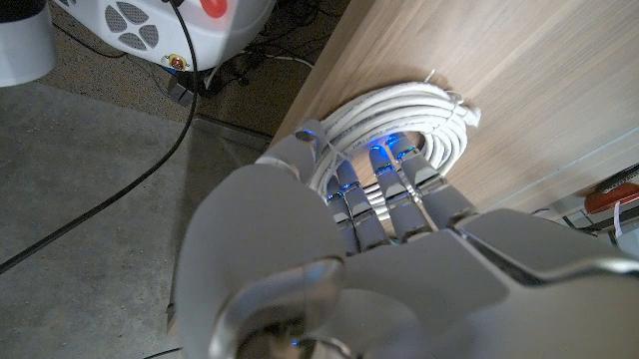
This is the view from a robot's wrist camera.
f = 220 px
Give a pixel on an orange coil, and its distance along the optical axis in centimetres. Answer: no orange coil in view
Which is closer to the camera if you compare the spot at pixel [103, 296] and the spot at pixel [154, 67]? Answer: the spot at pixel [103, 296]
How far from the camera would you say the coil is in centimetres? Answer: 14.6 cm
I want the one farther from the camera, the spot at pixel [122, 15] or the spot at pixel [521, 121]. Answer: the spot at pixel [122, 15]
